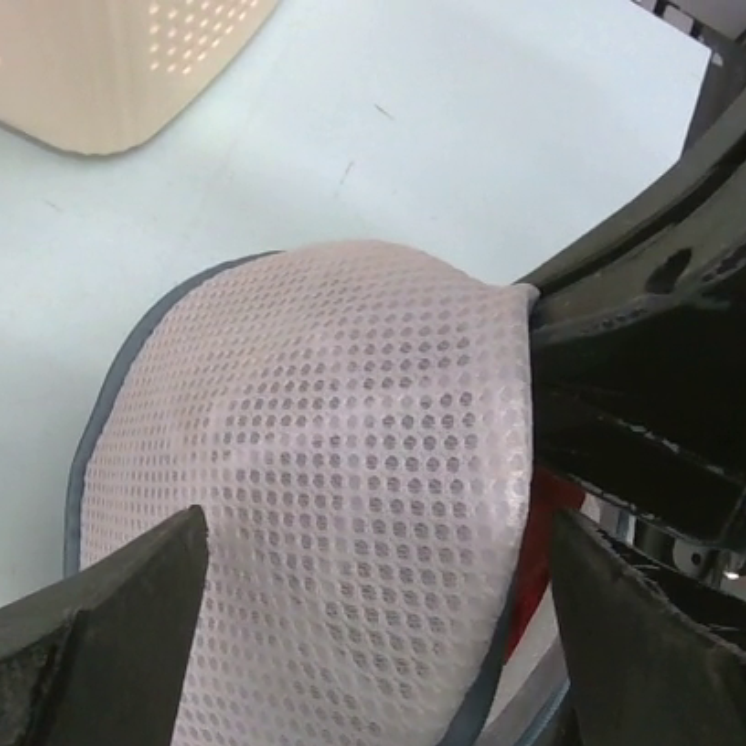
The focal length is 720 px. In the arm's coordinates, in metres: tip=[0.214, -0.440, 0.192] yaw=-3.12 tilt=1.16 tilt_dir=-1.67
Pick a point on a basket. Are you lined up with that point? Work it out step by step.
Basket: at (90, 77)
Where the gripper would land if lowered vertically: (374, 528)
Gap right in the image ≈ -0.087 m
Gap up in the image ≈ 0.190 m
Image right, in the arm's axes = (cos(yaw), sin(yaw)) = (cos(-3.12), sin(-3.12)) = (-1.000, -0.022)
Image up, in the arm's axes = (-sin(yaw), cos(yaw)) = (0.022, -1.000)
Move = gap right × image right + gap up × image up = -0.087 × (-1.000, -0.022) + 0.190 × (0.022, -1.000) = (0.091, -0.188) m
Target = tip + move = (0.214, -0.440) + (0.091, -0.188) = (0.305, -0.628) m
Distance to move = √(0.091² + (-0.188)²) = 0.209 m
Lined up (within 0.02 m)? 0.209 ≥ 0.02, so no
